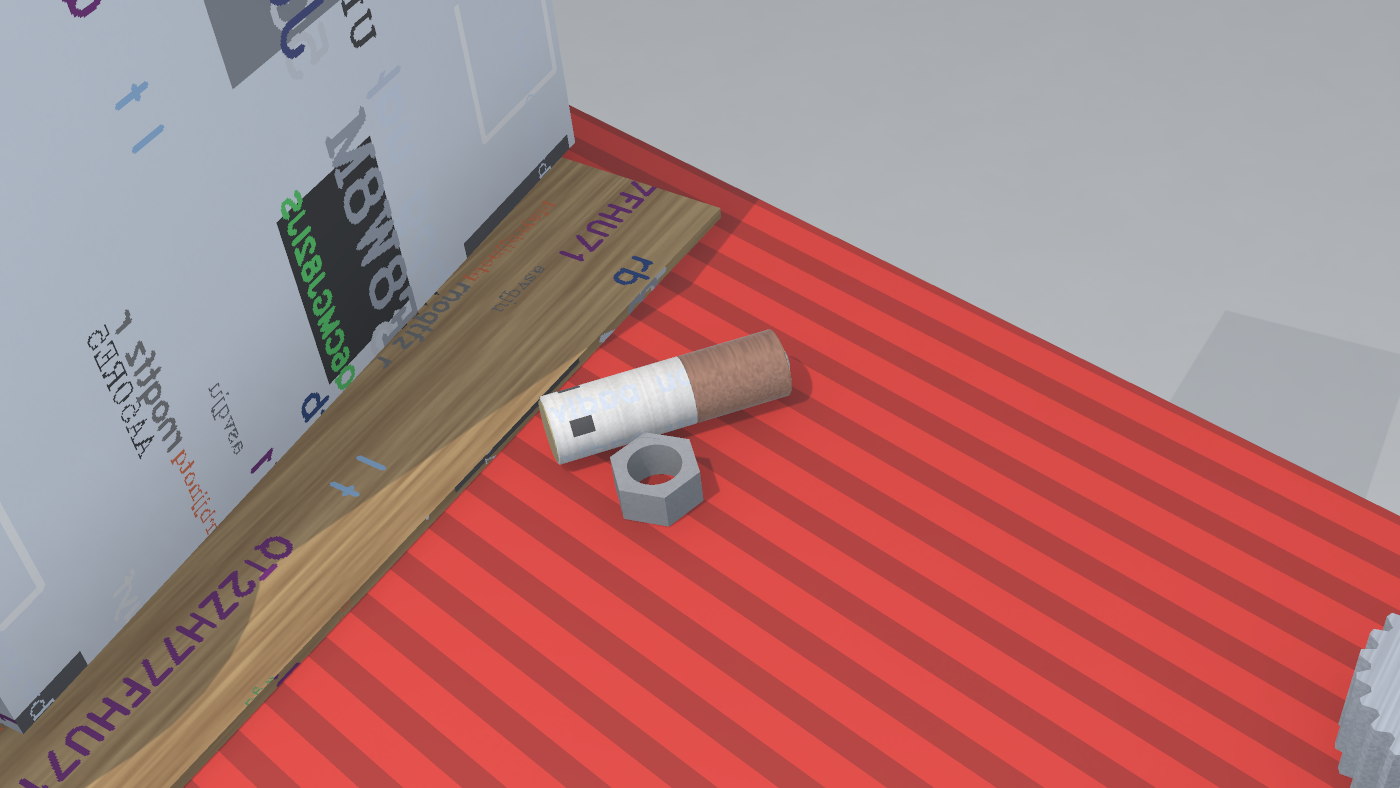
Question: What is the distance between the camera and the nut at x=651, y=462?
Answer: 33.5 centimeters

Question: Judge whether the spot at pixel x=630, y=293 lies more than 16 centimeters away from the camera. (Y/N)
Answer: Y

Question: How far does the camera sit from the spot at pixel x=115, y=449?
Answer: 30.1 centimeters

Question: What's the camera depth reading for the battery at x=665, y=395?
Answer: 33.6 centimeters

Question: Can you tell how far the spot at pixel x=547, y=664 is from the camera?
Answer: 30.6 centimeters

Question: Depth estimate for the spot at pixel x=286, y=99, please.
Answer: 31.6 centimeters

Question: What is the direct line distance between the battery at x=665, y=395 and the spot at pixel x=458, y=279?
Answer: 7.2 centimeters

